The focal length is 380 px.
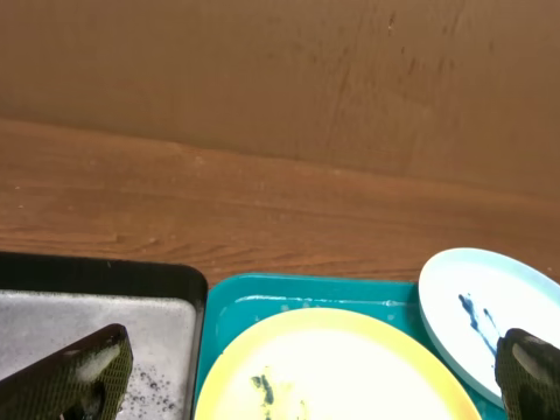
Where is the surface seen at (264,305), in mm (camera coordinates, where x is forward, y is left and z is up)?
(334, 13, -83)

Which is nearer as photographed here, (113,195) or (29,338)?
(29,338)

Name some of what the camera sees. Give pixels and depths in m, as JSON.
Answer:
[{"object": "plain brown wall", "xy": [408, 70], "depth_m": 0.566}]

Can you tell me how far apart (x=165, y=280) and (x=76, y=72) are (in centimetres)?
40.2

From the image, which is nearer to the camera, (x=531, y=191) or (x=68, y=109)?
(x=68, y=109)

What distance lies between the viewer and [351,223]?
1.577ft

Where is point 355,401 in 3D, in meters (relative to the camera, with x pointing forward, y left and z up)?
(0.261, -0.053, -0.135)

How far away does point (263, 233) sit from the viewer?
42.8 cm

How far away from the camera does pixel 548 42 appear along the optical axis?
54.9cm

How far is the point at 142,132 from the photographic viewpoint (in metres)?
0.600

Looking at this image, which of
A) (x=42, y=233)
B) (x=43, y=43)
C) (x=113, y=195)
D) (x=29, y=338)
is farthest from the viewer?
(x=43, y=43)

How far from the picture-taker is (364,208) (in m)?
0.522

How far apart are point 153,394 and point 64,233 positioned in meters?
0.202

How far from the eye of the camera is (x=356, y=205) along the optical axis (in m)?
0.524

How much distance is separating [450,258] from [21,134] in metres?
0.560

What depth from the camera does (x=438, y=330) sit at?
300 mm

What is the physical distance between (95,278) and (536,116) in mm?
688

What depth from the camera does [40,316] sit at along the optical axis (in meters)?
0.283
